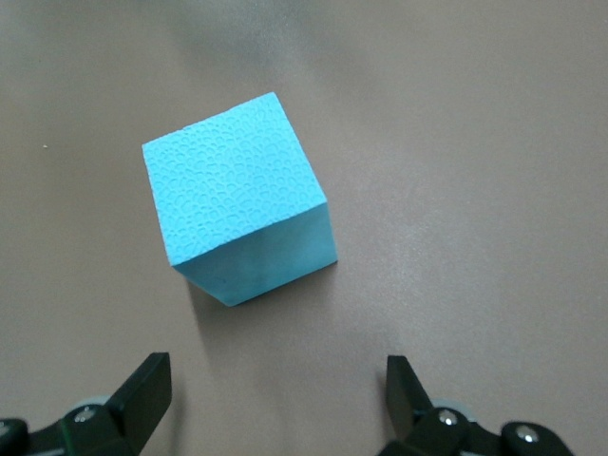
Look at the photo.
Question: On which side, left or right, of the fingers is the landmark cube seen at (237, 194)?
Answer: Left.

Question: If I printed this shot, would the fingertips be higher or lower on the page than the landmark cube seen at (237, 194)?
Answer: Lower.

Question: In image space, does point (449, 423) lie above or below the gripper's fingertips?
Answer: Below.

